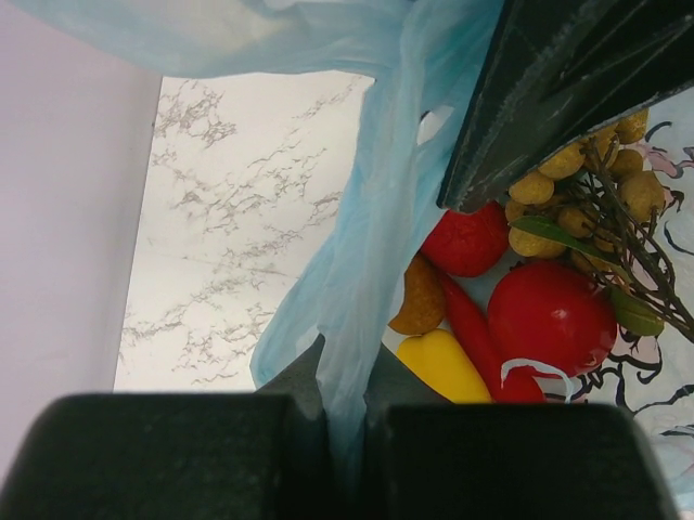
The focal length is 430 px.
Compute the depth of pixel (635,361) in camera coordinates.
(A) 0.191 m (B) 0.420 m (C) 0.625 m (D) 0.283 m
(D) 0.283 m
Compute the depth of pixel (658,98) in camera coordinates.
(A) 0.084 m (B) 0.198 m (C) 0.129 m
(A) 0.084 m
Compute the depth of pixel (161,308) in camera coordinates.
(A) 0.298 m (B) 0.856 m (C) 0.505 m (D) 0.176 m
(C) 0.505 m
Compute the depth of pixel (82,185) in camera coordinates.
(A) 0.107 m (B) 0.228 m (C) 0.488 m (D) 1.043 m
(C) 0.488 m
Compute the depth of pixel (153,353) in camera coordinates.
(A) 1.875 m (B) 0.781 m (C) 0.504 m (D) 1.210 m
(C) 0.504 m
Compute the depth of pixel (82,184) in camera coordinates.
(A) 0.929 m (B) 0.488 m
(B) 0.488 m
